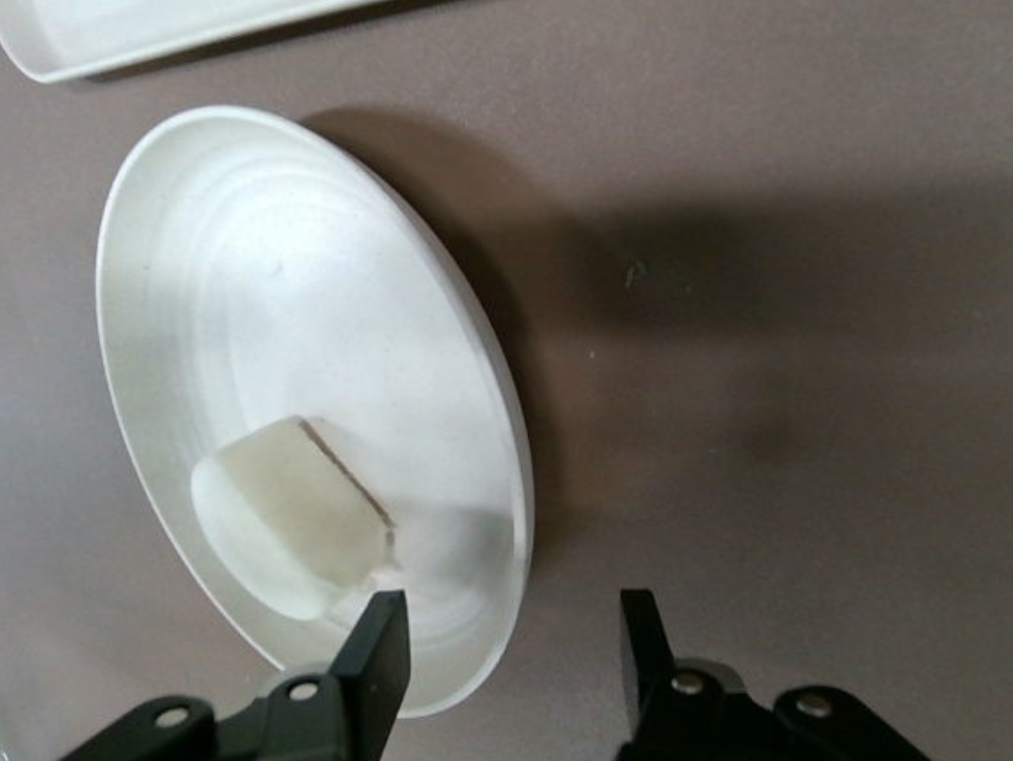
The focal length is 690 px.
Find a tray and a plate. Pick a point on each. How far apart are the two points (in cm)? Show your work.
Tray: at (87, 8), depth ≈ 24.4 cm
Plate: at (274, 287), depth ≈ 23.4 cm
Gap in the image plane ≈ 12.4 cm
Depth gap = 24.4 − 23.4 = 1.0 cm
Distance = √(gap in the image plane² + depth gap²) = √(12.4² + 1.0²) = 12.4 cm
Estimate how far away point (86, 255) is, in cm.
30.5
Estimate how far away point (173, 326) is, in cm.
26.0
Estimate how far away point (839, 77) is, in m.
0.129
